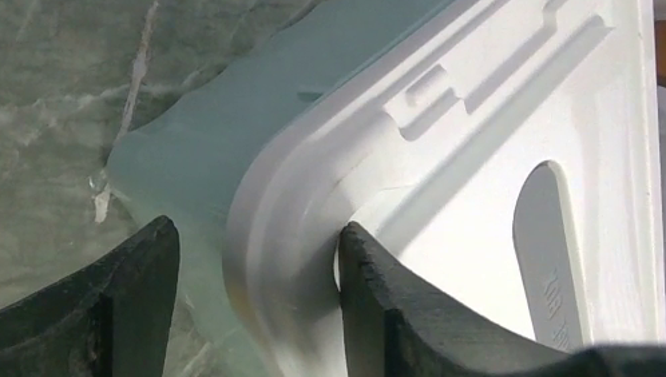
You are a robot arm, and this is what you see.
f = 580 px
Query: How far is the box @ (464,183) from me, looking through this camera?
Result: 6.7in
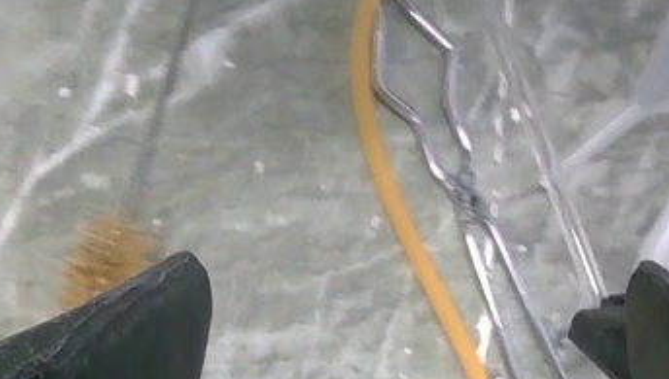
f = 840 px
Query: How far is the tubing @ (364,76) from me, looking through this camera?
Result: 11.9in
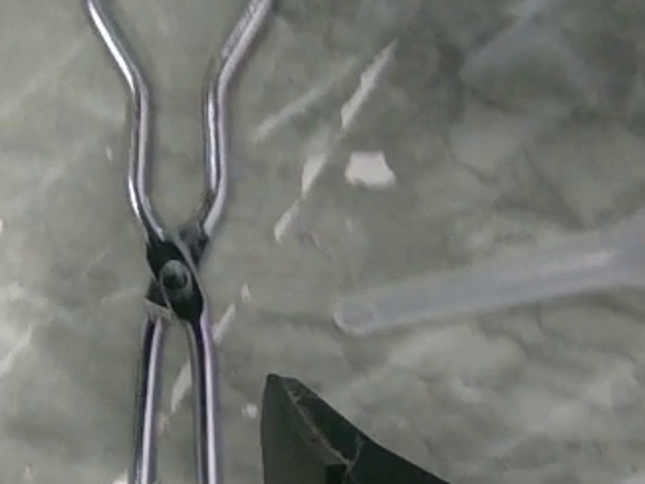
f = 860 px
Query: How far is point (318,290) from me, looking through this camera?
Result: 6.8in
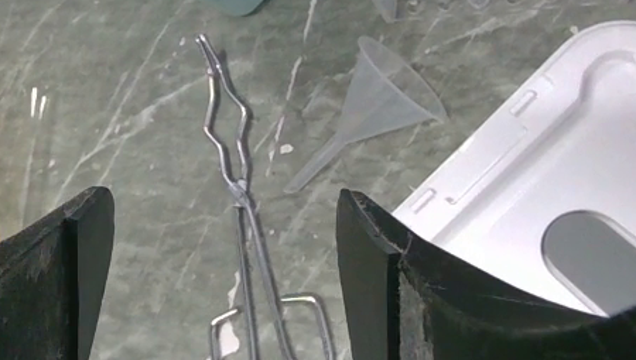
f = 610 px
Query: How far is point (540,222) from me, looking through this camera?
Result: 12.4in
